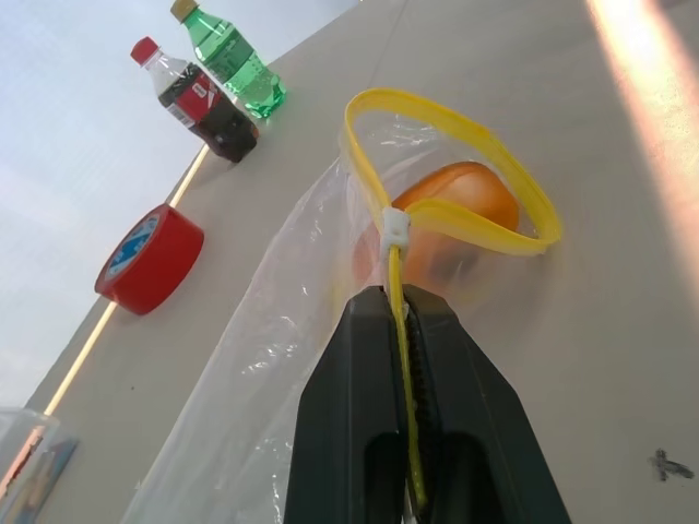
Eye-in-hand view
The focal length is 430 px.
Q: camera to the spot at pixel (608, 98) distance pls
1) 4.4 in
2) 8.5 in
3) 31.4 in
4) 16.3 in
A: 2
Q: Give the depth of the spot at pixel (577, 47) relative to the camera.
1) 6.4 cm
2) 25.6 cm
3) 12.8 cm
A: 2
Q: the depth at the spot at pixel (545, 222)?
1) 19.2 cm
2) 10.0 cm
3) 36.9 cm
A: 1
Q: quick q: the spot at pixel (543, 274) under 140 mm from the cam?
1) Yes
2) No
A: 2
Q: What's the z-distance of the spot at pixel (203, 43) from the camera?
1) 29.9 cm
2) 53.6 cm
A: 2
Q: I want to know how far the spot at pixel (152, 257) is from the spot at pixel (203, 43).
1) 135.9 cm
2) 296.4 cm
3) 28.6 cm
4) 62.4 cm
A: 3
